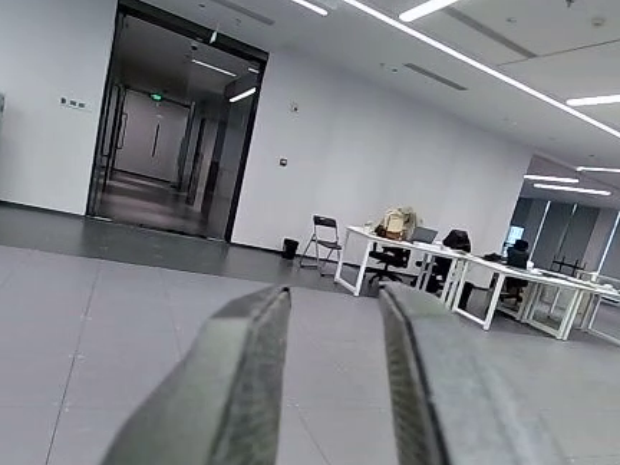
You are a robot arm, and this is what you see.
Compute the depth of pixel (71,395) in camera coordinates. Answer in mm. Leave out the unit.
1695
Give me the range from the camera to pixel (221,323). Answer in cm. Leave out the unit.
7.5
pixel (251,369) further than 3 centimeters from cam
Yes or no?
yes
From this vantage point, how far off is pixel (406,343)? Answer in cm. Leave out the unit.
6.7
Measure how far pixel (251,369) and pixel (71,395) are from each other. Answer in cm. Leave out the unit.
194.8
